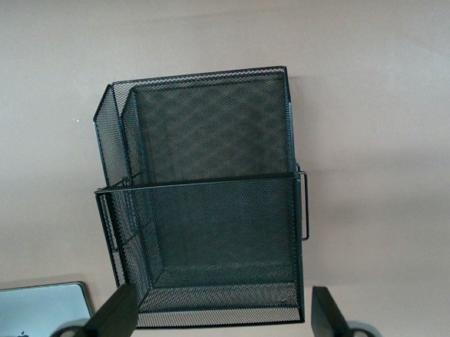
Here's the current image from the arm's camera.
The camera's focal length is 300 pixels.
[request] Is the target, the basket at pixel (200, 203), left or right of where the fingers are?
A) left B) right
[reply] A
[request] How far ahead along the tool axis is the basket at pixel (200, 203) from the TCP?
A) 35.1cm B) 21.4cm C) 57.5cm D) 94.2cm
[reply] A
